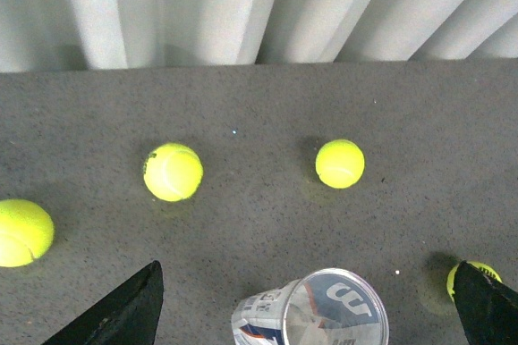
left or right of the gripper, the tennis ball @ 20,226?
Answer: left
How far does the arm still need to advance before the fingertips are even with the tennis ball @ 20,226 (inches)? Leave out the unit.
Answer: 7.9
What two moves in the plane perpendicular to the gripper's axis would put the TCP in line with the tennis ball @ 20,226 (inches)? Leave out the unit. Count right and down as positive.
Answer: -9.7, 4.6
